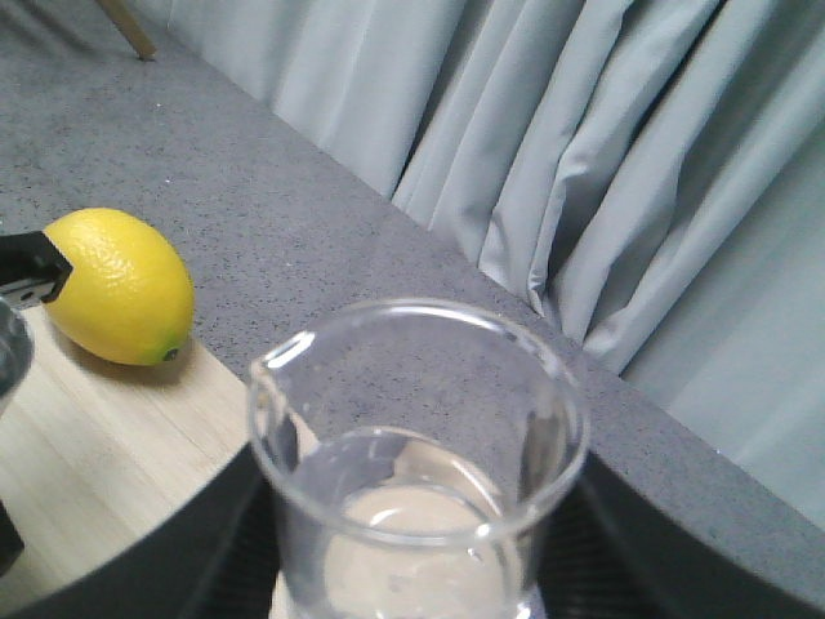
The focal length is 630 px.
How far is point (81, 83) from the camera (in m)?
0.58
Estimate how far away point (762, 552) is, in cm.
45.0
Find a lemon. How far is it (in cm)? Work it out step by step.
Position in the image: (124, 306)
Endpoints: (118, 210), (120, 362)
Size in pixels = √((120 − 118)² + (362 − 210)²) = 152 px
Physical size ≈ 7.3 cm
Depth = focal length × physical size / size in pixels = 630 × 7.3 / 152 = 30.3 cm
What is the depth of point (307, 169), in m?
0.64
